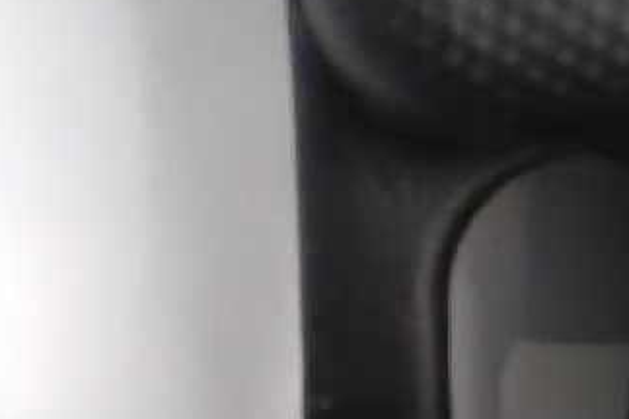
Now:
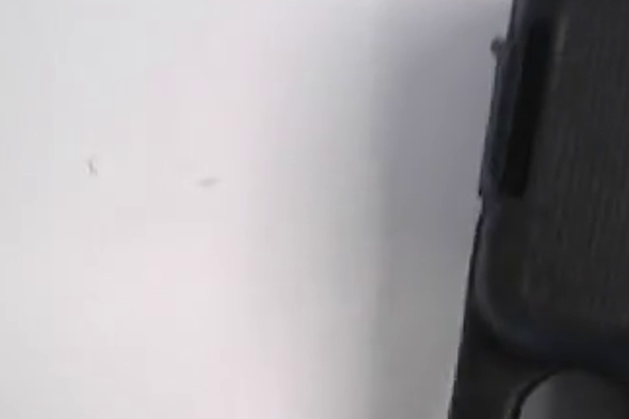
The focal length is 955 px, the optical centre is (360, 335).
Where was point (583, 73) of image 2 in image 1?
out of view
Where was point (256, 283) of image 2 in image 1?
out of view
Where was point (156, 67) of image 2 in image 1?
out of view
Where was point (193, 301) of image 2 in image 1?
out of view
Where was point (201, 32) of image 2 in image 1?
out of view
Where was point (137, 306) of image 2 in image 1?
out of view
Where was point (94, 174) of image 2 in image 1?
out of view
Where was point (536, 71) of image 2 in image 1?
out of view
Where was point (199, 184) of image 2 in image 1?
out of view
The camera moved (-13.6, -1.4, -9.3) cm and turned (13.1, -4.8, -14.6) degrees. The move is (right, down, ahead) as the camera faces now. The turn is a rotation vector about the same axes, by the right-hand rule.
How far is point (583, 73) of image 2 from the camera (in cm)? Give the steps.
In image 1: out of view, so can't triangulate
Estimated depth ≈ 17.5 cm
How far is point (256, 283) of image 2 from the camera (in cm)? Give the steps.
In image 1: out of view, so can't triangulate
Estimated depth ≈ 24.1 cm
